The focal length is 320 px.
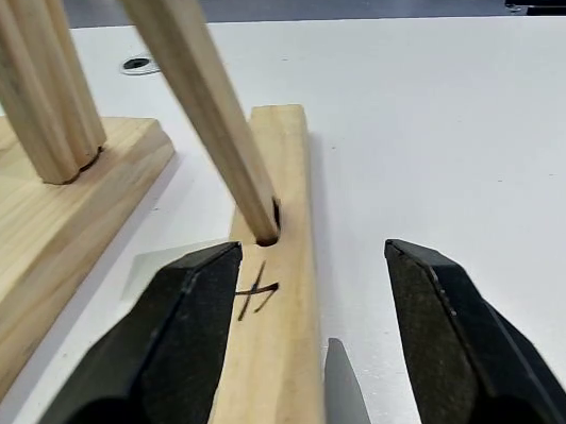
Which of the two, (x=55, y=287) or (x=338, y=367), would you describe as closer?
(x=338, y=367)

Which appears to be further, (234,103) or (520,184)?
(520,184)

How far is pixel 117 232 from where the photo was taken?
18.8 centimetres

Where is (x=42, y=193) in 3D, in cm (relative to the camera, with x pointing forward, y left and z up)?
(17.7, 12.4, 0.9)

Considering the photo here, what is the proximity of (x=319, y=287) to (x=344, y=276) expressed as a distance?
13 mm

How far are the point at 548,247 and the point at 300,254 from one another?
12.0 centimetres

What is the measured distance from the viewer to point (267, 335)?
4.31 inches

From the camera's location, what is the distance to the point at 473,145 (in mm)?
205

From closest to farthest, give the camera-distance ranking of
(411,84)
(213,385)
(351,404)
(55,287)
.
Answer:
1. (213,385)
2. (351,404)
3. (55,287)
4. (411,84)

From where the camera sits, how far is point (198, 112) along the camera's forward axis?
9.6cm

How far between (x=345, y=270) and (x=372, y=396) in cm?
5.5

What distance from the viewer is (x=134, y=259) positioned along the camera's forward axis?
0.17 metres

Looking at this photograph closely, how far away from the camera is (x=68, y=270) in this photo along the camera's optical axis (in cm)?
16.0

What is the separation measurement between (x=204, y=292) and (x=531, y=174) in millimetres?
198

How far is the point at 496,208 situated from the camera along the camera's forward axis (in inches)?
6.52

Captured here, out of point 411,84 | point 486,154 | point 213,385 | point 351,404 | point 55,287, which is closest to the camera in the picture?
point 213,385

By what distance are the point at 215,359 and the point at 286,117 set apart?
17.1 centimetres

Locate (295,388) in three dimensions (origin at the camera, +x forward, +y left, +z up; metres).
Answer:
(0.096, -0.004, -0.054)

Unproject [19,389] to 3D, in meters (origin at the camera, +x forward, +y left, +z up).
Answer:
(0.129, 0.103, -0.070)

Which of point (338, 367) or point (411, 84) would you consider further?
point (411, 84)

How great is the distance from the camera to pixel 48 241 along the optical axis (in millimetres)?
153

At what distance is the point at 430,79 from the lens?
272 millimetres

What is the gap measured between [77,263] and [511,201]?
0.23 m
